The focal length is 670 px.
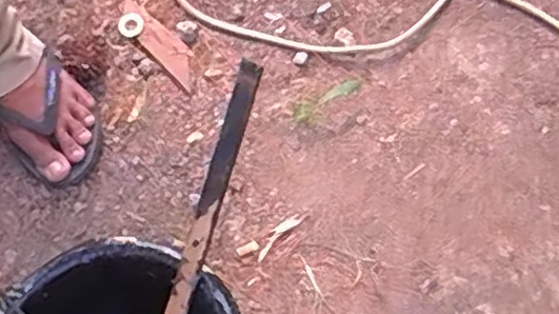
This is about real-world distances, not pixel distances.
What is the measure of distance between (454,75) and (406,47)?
74 millimetres

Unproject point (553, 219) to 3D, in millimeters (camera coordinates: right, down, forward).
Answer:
(324, 74, 779)

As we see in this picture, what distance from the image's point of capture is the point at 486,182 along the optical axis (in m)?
0.801

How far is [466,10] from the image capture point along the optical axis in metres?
0.897

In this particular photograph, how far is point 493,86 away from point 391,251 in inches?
10.00

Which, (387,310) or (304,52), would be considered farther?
(304,52)

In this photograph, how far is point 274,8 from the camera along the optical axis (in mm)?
911

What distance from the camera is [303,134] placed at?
0.839 metres

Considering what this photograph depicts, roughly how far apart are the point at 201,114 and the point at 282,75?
4.51 inches

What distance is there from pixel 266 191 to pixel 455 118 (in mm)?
252

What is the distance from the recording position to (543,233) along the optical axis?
773 millimetres

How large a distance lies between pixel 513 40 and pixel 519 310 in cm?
35.1

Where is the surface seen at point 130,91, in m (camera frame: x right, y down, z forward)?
(-0.189, -0.083, 0.869)

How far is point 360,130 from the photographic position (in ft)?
2.752

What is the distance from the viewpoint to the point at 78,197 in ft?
2.674

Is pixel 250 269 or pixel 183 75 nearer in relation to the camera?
pixel 250 269

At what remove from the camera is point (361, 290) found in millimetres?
764

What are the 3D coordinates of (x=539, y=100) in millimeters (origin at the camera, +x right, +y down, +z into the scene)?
(328, -71, 839)

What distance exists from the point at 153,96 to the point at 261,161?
0.540 feet

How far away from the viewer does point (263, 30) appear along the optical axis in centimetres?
89.8
